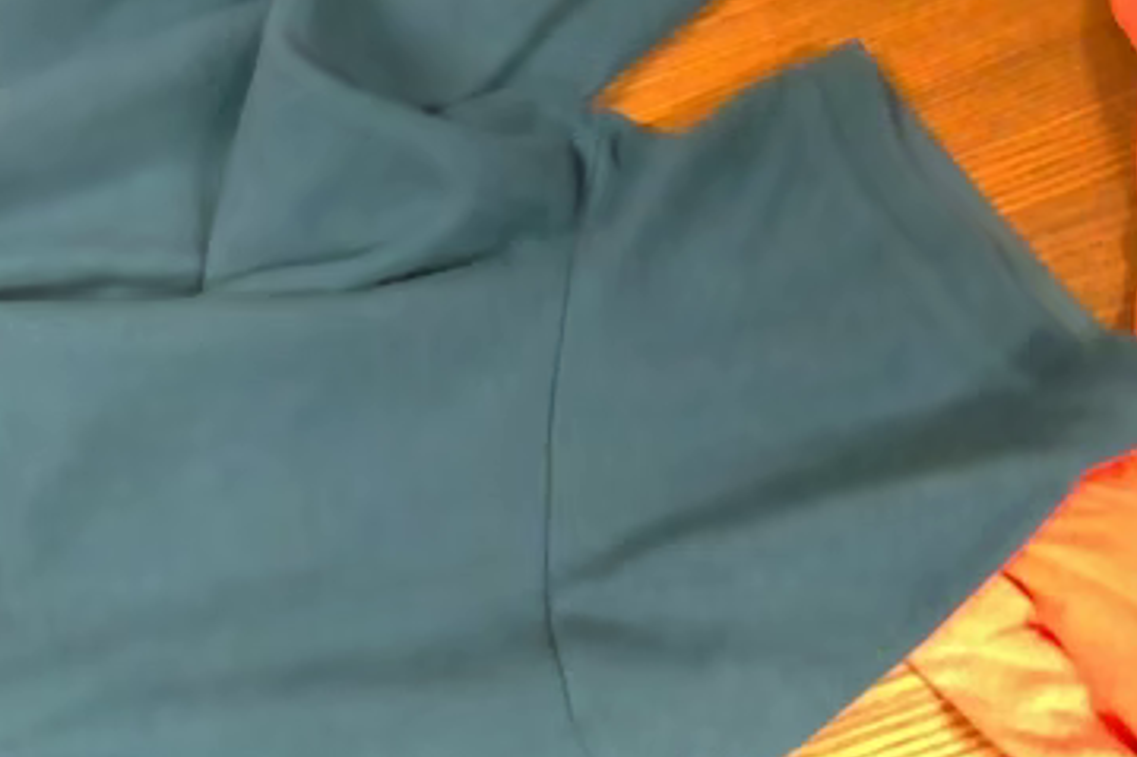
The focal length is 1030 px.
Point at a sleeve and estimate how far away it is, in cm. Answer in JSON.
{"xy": [847, 391], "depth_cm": 31.1}
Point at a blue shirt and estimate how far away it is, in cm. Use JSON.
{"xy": [229, 460], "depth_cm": 32.2}
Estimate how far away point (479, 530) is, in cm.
31.6
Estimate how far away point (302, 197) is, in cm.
32.3
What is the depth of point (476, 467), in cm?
31.9
